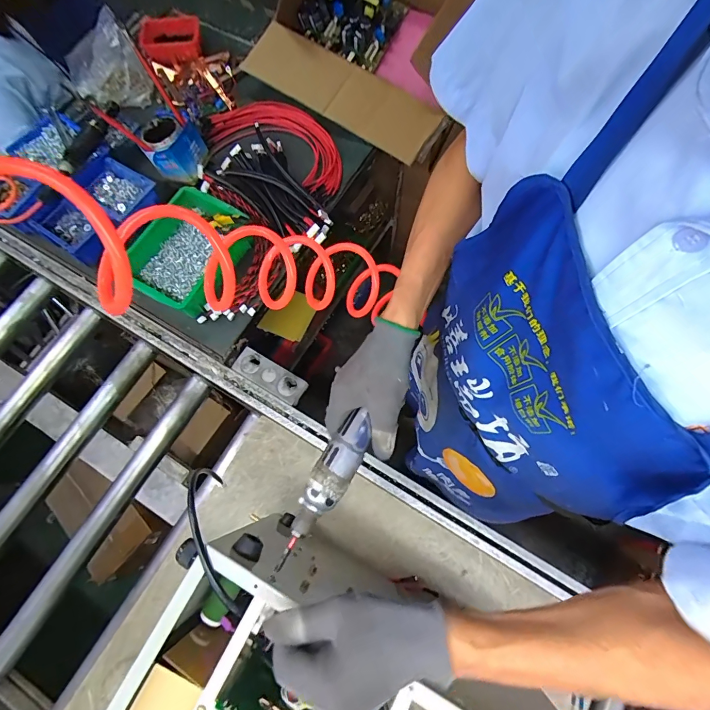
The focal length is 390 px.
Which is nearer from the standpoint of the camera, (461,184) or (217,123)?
(461,184)

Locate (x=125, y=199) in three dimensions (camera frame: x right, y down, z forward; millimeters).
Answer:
(-501, -339, 842)

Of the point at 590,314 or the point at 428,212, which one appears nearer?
the point at 590,314

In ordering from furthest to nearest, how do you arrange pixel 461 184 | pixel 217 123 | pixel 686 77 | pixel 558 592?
pixel 217 123 → pixel 558 592 → pixel 461 184 → pixel 686 77

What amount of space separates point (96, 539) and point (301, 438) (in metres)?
0.404

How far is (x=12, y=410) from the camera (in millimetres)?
746

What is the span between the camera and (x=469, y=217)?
421mm

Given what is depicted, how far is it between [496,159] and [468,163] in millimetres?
67

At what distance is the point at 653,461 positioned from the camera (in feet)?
0.764

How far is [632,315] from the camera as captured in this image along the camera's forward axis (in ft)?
0.654

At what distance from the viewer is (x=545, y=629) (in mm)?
309

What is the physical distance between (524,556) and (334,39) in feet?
4.104

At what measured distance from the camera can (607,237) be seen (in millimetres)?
207

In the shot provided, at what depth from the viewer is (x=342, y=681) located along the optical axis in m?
0.288

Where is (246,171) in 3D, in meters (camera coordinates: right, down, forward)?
(-0.249, -0.420, 0.886)

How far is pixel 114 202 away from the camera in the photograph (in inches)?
32.84

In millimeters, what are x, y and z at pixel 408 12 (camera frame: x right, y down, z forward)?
(139, -892, 1006)

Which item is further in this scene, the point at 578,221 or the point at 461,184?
the point at 461,184

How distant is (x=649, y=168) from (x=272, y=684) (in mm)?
597

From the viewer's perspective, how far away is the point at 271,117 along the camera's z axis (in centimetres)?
93.5

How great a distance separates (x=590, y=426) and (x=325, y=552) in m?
0.535

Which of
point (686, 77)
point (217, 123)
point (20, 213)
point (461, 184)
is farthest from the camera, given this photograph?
point (217, 123)

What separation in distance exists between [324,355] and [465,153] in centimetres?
108.3
